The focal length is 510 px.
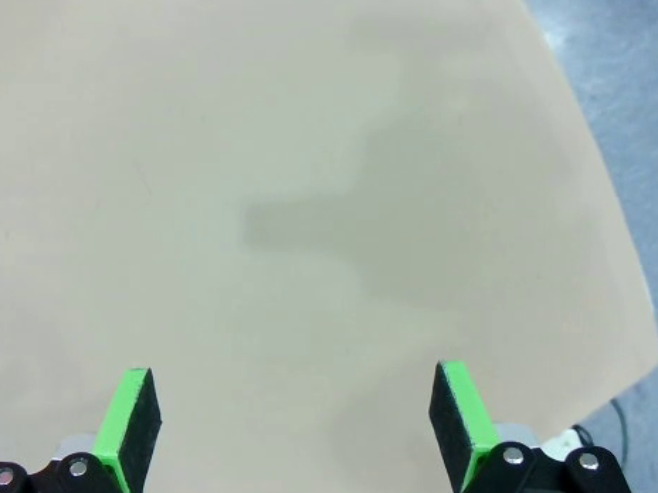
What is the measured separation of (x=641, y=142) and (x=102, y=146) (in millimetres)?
1381

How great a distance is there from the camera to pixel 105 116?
0.968ft

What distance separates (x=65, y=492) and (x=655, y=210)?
1.536 metres

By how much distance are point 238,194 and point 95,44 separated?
0.443 feet

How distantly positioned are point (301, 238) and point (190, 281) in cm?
7.5

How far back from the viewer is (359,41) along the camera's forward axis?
0.294m

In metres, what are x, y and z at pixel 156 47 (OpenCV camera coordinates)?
(-0.105, -0.123, 0.288)

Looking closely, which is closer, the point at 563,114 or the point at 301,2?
the point at 301,2

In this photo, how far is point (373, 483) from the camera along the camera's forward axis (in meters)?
0.355

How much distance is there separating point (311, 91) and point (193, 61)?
74 millimetres

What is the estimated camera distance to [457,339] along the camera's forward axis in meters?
0.335

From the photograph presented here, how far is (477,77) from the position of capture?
301 mm

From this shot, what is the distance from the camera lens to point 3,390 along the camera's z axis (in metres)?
0.329

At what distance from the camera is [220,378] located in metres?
0.333

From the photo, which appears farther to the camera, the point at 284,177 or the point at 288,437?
the point at 288,437

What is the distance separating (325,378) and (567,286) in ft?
0.583

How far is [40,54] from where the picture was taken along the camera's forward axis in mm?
284

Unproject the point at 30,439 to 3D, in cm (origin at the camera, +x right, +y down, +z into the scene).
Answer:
(-23.1, 15.5, 33.8)

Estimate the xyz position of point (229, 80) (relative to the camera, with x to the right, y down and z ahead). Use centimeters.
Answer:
(-5.9, -10.0, 29.5)

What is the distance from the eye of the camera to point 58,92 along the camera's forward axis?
0.951 ft

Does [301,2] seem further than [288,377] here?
No
